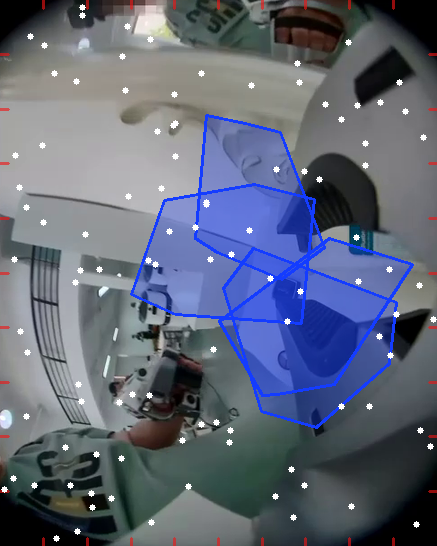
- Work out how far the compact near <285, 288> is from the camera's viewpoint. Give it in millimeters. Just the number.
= 321
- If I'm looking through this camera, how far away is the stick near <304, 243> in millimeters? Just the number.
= 213
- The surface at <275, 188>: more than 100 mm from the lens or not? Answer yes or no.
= Yes.
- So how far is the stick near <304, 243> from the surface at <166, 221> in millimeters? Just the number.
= 654
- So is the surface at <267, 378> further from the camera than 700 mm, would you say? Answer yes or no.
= Yes.
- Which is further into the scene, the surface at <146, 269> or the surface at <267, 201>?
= surface at <146, 269>
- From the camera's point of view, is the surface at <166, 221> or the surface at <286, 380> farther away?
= surface at <166, 221>
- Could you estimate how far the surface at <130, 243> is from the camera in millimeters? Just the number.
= 585
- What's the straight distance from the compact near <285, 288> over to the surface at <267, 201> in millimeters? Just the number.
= 210
